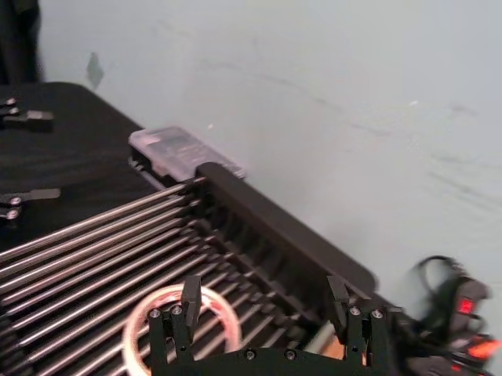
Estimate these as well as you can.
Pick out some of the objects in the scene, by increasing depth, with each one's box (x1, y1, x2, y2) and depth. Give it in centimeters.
1. black metal roller rack: [0, 164, 376, 376], 27.2 cm
2. clear plastic box: [129, 126, 246, 182], 43.7 cm

